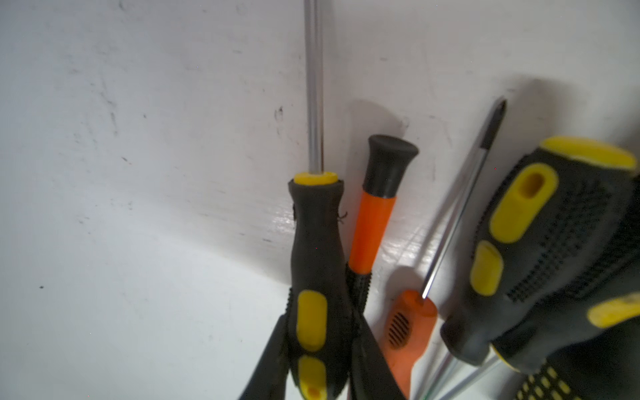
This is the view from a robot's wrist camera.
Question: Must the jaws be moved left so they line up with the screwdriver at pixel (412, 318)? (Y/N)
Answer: N

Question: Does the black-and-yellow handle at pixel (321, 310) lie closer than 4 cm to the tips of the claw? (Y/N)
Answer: Y

